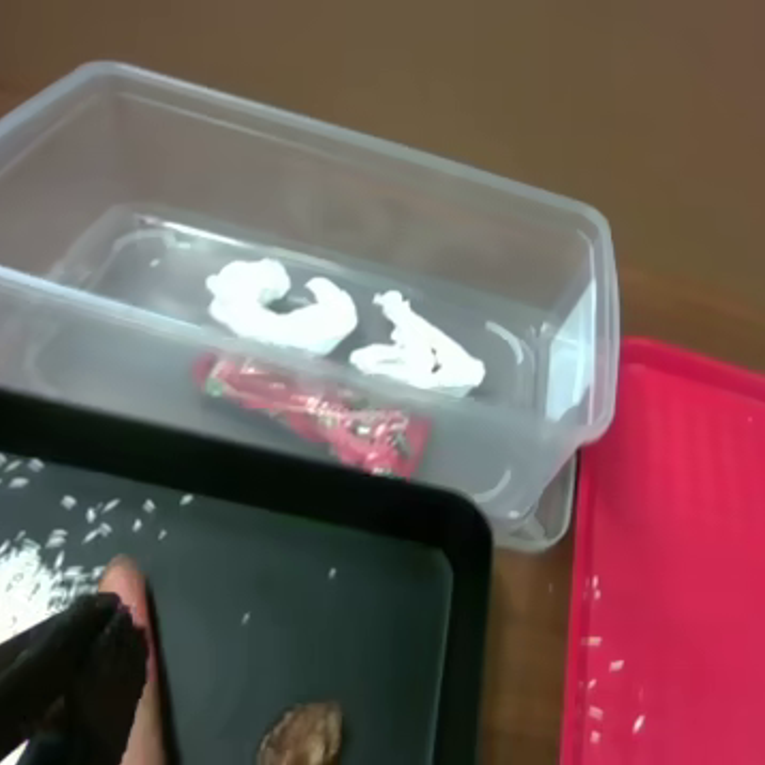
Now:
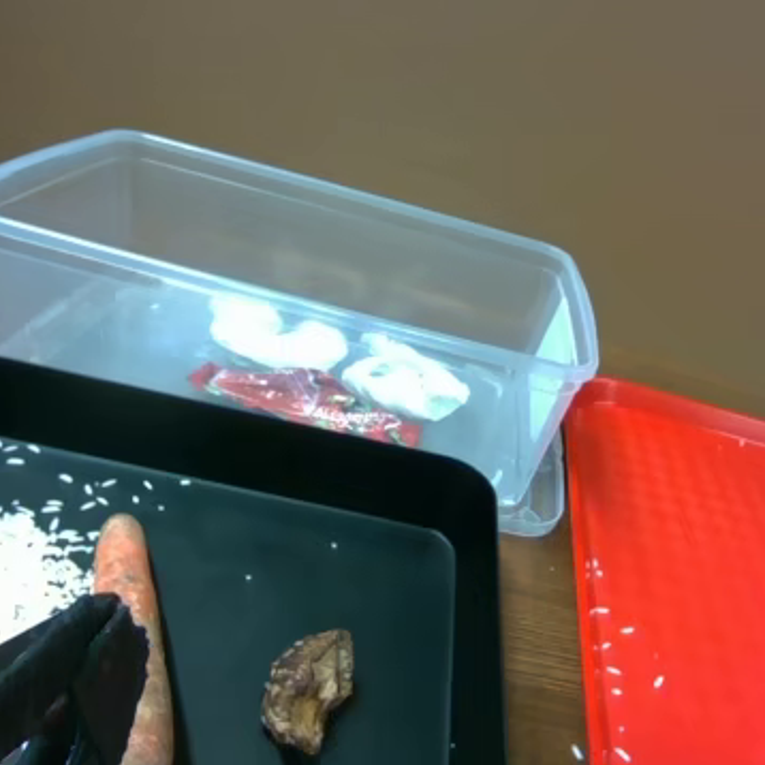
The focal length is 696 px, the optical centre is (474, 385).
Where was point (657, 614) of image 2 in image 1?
[649, 638]
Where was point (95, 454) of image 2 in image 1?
[96, 468]
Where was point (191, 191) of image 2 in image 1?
[183, 130]
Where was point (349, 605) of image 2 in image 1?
[341, 651]
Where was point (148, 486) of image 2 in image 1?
[150, 506]
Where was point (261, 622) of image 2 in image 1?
[258, 668]
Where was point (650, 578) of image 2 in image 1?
[649, 597]
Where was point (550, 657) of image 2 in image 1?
[534, 697]
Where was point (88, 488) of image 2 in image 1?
[91, 513]
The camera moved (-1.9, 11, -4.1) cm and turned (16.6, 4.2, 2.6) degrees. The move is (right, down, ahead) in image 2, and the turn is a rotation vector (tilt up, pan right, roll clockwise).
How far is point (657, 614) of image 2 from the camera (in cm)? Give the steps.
Same point in image 1: (649, 638)
Lens distortion: small
Without the rotation = (649, 638) rotated by (-16.6, -4.2, -2.6) degrees = (637, 885)
Parallax in y = 885 − 614 = 271 px
Pixels from centre = 885 − 385 = 500 px
Depth = (focal length × move down − pixels from centre × move ahead) ÷ parallax = (696 × 11 − 500 × (-4.1)) ÷ 271 = (7656 − (-2050)) ÷ 271 = 9706 ÷ 271 = 35.8 cm
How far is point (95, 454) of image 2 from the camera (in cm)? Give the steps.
Same point in image 1: (96, 468)
Lens distortion: small
Without the rotation = (96, 468) rotated by (-16.6, -4.2, -2.6) degrees = (-1, 717)
Parallax in y = 717 − 454 = 263 px
Pixels from centre = 717 − 385 = 332 px
Depth = (focal length × move down − pixels from centre × move ahead) ÷ parallax = (696 × 11 − 332 × (-4.1)) ÷ 263 = (7656 − (-1361.2)) ÷ 263 = 9017.2 ÷ 263 = 34.3 cm
